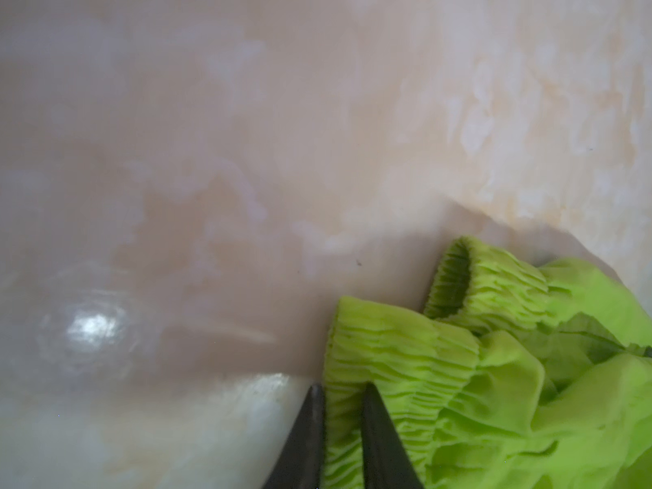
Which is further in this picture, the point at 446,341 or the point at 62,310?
the point at 446,341

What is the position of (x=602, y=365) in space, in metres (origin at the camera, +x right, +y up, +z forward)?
(0.176, -0.072, 0.163)

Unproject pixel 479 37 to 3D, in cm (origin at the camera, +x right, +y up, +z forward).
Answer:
(5.4, 6.8, 9.2)

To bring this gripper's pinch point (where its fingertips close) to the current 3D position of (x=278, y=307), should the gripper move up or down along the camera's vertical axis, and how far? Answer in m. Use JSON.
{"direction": "up", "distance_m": 0.031}

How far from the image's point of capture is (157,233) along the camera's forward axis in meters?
0.07

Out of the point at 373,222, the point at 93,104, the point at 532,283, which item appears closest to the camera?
the point at 93,104

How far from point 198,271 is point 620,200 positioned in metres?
0.23

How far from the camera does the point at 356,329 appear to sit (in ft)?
0.30

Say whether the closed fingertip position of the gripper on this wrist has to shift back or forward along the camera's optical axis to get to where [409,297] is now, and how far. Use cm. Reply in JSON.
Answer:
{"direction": "forward", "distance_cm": 1.9}

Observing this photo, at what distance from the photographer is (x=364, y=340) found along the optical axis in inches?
3.66

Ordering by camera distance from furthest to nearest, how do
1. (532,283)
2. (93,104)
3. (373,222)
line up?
(532,283) → (373,222) → (93,104)

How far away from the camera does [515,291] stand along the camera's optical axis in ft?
0.39

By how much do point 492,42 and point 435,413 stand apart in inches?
5.25

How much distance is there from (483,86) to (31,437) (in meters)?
0.17

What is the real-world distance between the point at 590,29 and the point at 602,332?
0.540 ft

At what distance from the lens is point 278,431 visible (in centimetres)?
10.8

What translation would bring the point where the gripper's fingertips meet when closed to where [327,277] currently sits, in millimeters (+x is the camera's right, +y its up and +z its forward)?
(-4, 40, 3)

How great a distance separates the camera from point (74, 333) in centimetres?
7.5

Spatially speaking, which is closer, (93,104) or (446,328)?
(93,104)

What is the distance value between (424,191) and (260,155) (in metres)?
0.06

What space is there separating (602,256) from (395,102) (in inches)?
6.99

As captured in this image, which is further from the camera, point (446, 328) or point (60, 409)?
point (446, 328)

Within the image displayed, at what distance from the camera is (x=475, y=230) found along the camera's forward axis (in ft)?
0.38

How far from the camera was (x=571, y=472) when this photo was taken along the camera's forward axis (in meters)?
0.15

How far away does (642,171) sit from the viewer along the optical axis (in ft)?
0.50

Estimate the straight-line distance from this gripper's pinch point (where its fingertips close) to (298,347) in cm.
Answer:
2.2

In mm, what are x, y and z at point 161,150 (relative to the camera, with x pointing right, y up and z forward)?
(-40, 22, 71)
